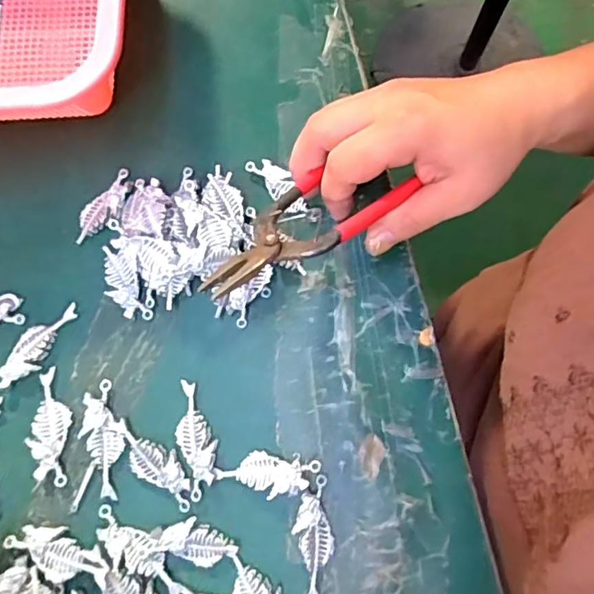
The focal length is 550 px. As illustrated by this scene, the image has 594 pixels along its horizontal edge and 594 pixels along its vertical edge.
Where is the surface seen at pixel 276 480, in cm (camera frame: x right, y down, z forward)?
(-0.9, 9.1, 29.7)

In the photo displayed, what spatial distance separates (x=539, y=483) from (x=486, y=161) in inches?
6.04

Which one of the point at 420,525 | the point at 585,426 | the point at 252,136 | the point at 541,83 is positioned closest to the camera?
the point at 585,426

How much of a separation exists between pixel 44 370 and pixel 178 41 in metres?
0.211

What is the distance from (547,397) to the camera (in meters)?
0.246

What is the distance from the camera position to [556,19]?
1107mm

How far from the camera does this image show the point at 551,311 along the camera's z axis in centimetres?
24.3

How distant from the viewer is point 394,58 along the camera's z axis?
3.474 feet

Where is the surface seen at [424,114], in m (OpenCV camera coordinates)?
(0.060, -0.086, 0.244)

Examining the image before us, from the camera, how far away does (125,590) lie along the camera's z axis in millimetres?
295

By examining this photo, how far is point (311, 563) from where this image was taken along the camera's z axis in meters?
0.293

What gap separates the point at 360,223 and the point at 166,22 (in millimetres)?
199

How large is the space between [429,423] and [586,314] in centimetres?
10.8

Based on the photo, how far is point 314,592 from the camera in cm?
29.4

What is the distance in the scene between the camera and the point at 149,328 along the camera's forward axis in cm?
31.5

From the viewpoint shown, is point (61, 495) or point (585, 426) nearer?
point (585, 426)

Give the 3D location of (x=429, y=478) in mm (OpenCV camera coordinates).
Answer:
(70, 93, 299)

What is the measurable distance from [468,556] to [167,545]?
0.496 feet

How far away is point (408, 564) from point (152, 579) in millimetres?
127

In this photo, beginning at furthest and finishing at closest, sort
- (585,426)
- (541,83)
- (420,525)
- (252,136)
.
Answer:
(252,136), (420,525), (541,83), (585,426)

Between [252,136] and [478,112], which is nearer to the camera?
[478,112]

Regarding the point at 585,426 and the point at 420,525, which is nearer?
the point at 585,426

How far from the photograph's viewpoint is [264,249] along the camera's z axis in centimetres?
24.8
